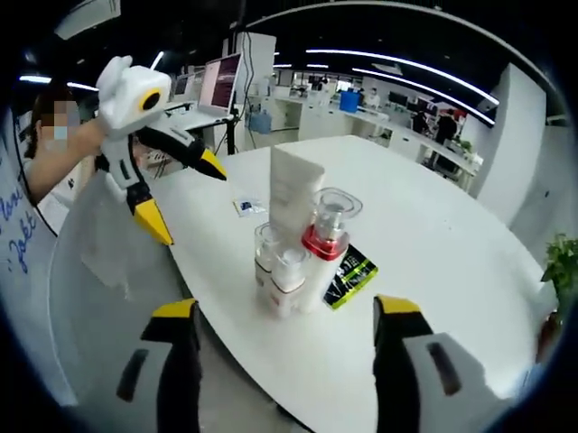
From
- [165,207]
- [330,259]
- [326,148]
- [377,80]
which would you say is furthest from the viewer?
[377,80]

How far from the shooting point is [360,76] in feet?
13.730

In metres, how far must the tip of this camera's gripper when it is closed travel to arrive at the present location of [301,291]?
0.070

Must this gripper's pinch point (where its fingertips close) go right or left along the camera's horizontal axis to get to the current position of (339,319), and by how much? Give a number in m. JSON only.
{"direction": "right", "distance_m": 0.058}

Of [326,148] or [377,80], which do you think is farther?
[377,80]

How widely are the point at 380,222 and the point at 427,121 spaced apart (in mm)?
4332

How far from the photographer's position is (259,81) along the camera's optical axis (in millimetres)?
3352

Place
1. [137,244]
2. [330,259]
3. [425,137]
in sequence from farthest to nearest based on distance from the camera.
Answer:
[425,137] → [137,244] → [330,259]

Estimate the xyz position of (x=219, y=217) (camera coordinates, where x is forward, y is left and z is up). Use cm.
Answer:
(36.3, 13.4, -0.5)

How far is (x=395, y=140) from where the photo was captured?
1.880 metres

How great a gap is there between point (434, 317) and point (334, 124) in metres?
2.693

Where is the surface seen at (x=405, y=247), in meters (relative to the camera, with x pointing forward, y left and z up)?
(0.339, -0.249, -0.068)

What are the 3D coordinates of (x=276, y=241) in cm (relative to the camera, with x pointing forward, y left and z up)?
(16.7, 0.9, -2.3)

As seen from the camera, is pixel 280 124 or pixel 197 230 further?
pixel 280 124

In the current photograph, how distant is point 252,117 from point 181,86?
2277mm

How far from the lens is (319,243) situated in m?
0.159

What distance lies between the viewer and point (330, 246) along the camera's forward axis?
155mm

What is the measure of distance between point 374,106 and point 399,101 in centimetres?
78.0

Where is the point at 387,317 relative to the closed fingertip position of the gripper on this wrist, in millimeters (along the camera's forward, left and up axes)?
(-50, -40, 3)

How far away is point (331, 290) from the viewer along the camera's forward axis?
25.6cm

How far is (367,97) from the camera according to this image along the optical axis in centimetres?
417.6

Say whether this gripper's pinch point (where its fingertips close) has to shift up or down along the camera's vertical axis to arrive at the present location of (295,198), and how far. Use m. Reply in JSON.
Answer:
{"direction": "up", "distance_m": 0.070}

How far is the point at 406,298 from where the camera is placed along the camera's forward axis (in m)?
0.245

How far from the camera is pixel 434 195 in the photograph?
0.568 metres

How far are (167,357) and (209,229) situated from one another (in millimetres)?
306

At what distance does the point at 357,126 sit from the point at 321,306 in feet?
9.845

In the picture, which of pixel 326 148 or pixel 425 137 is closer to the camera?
pixel 326 148
